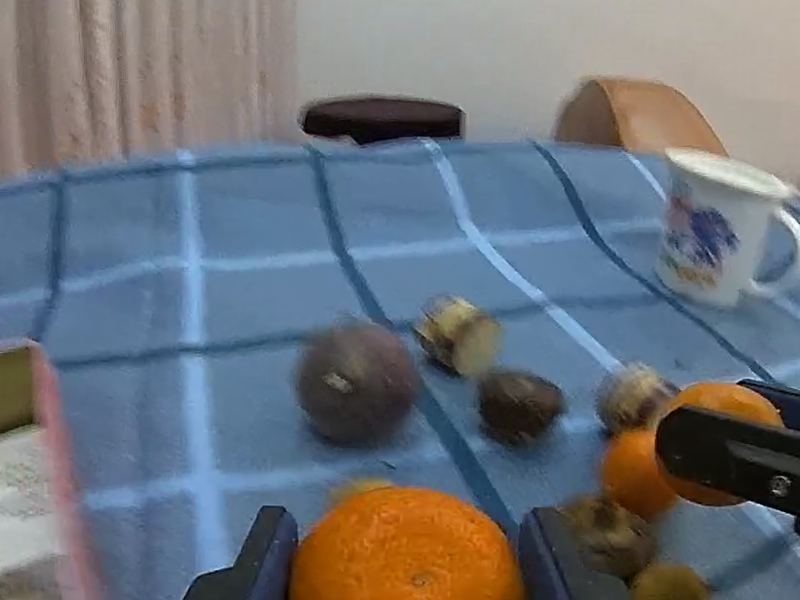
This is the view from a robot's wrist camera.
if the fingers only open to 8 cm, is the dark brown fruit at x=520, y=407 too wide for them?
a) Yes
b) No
b
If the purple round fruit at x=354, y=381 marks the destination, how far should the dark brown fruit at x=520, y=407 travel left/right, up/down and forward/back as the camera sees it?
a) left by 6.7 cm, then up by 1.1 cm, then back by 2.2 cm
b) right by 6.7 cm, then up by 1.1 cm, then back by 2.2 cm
a
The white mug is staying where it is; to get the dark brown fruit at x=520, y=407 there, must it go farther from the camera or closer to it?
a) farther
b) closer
a
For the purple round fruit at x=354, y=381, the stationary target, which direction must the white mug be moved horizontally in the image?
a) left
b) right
a
